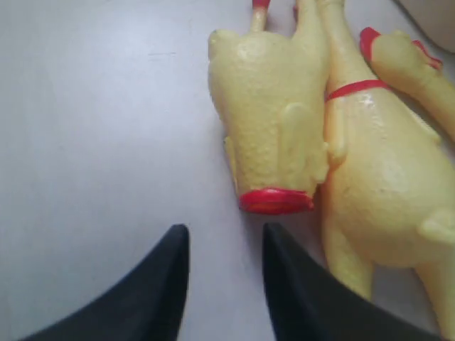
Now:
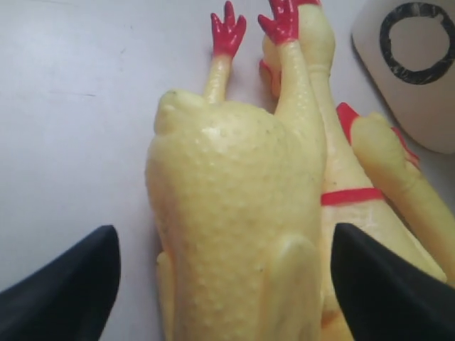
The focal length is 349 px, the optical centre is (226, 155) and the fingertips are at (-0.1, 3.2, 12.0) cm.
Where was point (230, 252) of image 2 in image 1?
[256, 115]
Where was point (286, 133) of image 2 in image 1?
[291, 45]
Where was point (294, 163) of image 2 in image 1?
[296, 62]
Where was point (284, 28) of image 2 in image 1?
out of view
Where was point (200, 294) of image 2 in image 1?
[242, 140]
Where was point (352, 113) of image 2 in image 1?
[374, 33]
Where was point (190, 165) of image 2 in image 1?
[227, 70]
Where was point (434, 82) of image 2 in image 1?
out of view
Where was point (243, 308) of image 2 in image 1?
[267, 144]
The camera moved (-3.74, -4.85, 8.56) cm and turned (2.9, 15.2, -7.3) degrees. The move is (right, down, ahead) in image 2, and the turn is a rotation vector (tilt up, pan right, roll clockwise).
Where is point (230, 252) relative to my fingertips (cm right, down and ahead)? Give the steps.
Same point in image 1: (256, 115)
Lens distortion: small
Corrected for the turn = (256, 115) rotated by (-2.9, -15.2, 7.3) degrees = (167, 131)
Disparity in y = 131 − 252 = -121 px
Pixels from centre = 131 − 155 = -24 px
Depth = (focal length × move down − pixels from centre × move ahead) ÷ disparity = (349 × (-4.85) − (-24) × 8.56) ÷ (-121) = (-1692.65 − (-205.44)) ÷ (-121) = -1487.21 ÷ (-121) = 12.3 cm
Right of the camera = (x − centre x) × depth ÷ focal length = (230 − 226) × 12.3 ÷ 349 = 0.1 cm
Down from the camera = (y − centre y) × depth ÷ focal length = (252 − 155) × 12.3 ÷ 349 = 3.4 cm
Offset = (right, down, depth) − fingertips = (0.1, 3.4, 12.3) − (-0.1, 3.2, 12.0) = (0.2, 0.2, 0.3) cm
Would closing now pinch that exact spot? yes
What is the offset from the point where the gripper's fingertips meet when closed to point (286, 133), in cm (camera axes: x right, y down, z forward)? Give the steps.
Same point in image 1: (291, 45)
Lens distortion: small
Corrected for the turn = (291, 45) rotated by (-2.9, -15.2, 7.3) degrees = (209, 69)
Disparity in x = 209 − 286 = -77 px
Pixels from centre = 209 − 226 = -17 px
Depth = (focal length × move right − pixels from centre × move ahead) ÷ disparity = (349 × (-3.74) − (-17) × 8.56) ÷ (-77) = (-1305.26 − (-145.52)) ÷ (-77) = -1159.74 ÷ (-77) = 15.1 cm
Right of the camera = (x − centre x) × depth ÷ focal length = (286 − 226) × 15.1 ÷ 349 = 2.6 cm
Down from the camera = (y − centre y) × depth ÷ focal length = (133 − 155) × 15.1 ÷ 349 = -1.0 cm
Offset = (right, down, depth) − fingertips = (2.6, -1.0, 15.1) − (-0.1, 3.2, 12.0) = (2.7, -4.2, 3.1) cm
Would closing now pinch that exact spot? no
